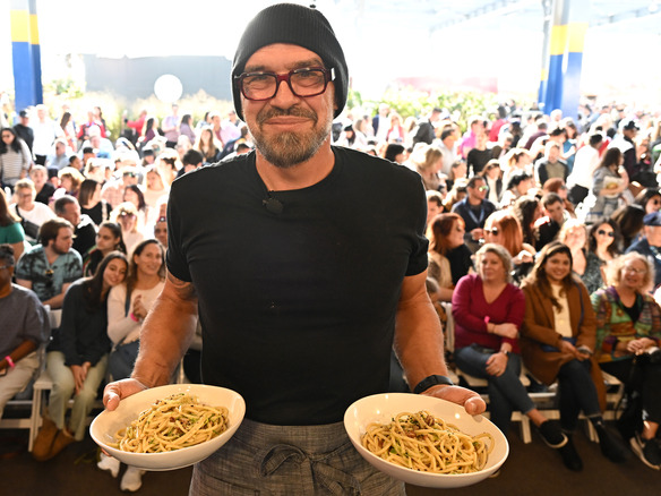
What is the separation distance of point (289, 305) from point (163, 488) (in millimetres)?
2575

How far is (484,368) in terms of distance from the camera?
3.94 m

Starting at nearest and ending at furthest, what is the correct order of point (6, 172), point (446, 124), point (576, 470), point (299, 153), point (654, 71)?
1. point (299, 153)
2. point (576, 470)
3. point (6, 172)
4. point (446, 124)
5. point (654, 71)

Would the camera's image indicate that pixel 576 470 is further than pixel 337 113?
Yes

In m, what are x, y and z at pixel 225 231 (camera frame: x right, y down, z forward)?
(-0.22, -0.03, 1.30)

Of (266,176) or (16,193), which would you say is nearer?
(266,176)

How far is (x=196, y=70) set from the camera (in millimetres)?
15915

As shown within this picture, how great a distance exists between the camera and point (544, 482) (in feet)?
12.0

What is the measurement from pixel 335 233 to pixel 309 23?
44cm

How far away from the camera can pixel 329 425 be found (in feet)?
4.42

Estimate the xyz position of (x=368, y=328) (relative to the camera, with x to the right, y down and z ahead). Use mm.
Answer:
(79, 171, 1334)

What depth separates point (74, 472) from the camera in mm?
3540

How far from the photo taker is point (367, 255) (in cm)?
132

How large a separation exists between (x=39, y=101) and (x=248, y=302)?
12802 mm

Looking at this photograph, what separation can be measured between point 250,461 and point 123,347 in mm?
2830

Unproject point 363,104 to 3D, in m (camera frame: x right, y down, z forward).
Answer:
(0.84, -3.64, 16.04)

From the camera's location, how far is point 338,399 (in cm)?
135

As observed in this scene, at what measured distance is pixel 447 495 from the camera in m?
3.81

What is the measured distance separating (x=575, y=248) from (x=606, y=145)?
16.1 feet

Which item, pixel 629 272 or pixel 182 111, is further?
pixel 182 111

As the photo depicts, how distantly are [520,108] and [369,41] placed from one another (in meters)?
15.6

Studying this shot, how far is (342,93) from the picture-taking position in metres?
1.40

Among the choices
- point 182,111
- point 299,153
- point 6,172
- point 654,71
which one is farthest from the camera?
point 654,71
